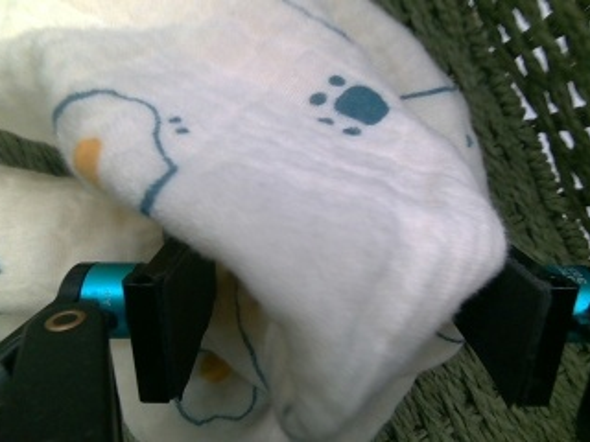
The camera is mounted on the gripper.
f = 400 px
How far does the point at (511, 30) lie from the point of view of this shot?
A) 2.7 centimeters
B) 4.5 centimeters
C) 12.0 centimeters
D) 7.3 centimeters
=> C
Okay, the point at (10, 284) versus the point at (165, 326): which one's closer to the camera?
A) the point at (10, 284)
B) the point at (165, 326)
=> B
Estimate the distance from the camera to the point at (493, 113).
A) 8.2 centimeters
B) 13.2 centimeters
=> B
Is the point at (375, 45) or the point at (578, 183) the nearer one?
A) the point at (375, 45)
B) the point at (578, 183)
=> A
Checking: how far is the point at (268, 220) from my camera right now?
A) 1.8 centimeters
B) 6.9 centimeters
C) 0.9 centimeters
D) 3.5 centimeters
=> B
